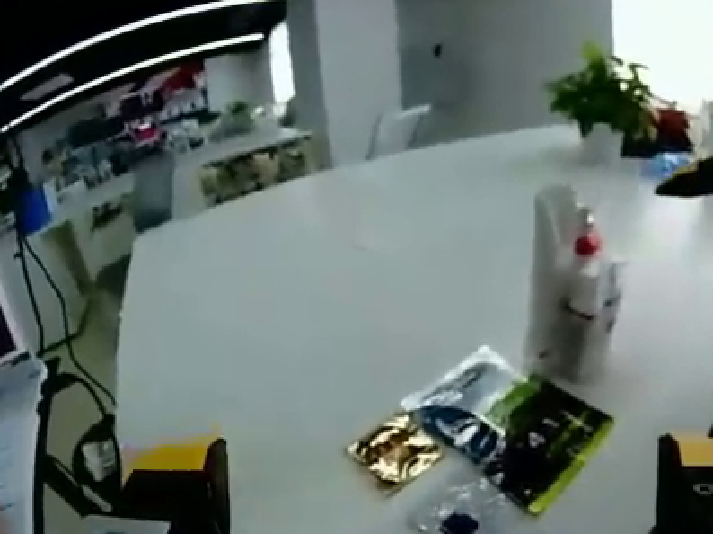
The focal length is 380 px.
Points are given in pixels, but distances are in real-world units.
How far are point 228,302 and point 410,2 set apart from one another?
3436 millimetres

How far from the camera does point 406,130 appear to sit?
1448 millimetres

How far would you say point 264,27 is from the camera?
4.77 m

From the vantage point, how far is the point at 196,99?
4939mm

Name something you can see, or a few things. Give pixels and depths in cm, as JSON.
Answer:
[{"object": "bottle", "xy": [591, 301], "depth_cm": 26.1}, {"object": "sachets", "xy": [509, 432], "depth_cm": 27.2}, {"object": "potted plant", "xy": [600, 94], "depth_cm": 87.2}]

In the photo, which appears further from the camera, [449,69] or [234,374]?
[449,69]

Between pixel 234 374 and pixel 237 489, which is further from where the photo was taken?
pixel 234 374

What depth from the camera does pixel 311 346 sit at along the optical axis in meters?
0.43

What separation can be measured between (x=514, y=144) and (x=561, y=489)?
1259 mm

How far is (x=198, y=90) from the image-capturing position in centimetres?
489.7

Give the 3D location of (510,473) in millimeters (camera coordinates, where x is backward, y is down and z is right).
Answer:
(-239, 157, 110)

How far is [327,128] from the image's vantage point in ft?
8.76

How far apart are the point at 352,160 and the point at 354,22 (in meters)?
1.08

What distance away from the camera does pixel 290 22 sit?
2.56 metres

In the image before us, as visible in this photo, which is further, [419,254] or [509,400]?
[419,254]

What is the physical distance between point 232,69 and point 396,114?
15.833ft

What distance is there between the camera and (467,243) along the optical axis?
0.59m

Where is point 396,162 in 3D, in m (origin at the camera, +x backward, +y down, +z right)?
(-1.176, -0.331, 0.119)
